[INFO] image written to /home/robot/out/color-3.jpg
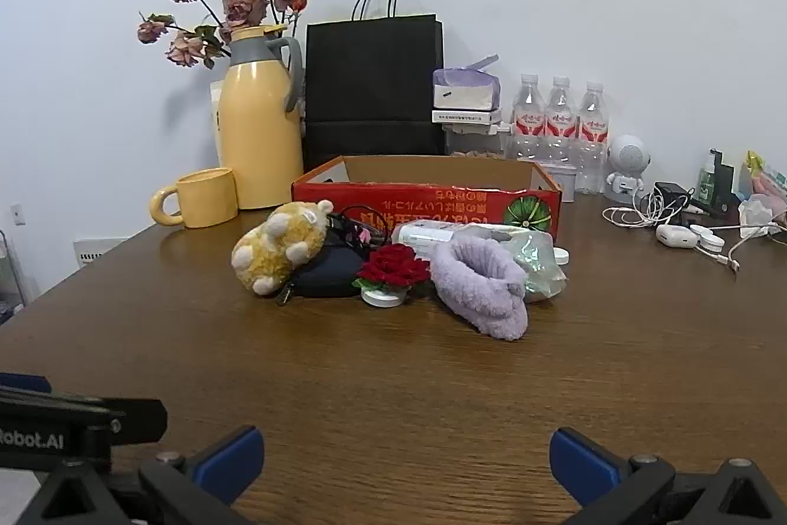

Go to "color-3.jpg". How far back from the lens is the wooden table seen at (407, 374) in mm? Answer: It's 297mm away.
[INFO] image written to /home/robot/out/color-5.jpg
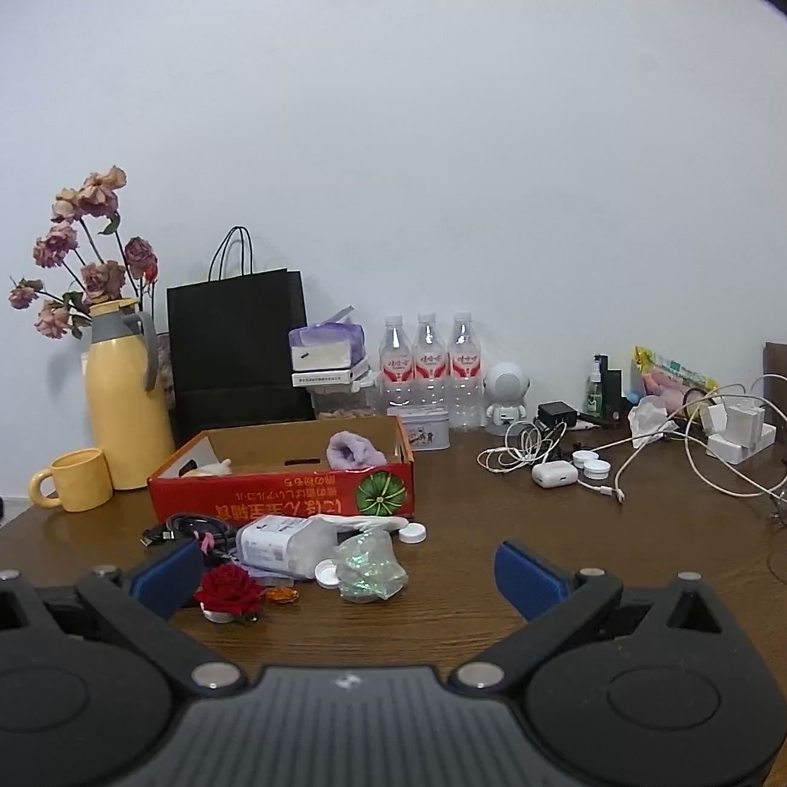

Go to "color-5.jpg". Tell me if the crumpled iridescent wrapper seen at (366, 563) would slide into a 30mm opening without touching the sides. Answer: no
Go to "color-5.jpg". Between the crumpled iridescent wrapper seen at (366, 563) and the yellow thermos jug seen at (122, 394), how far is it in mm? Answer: Somewhere around 487mm.
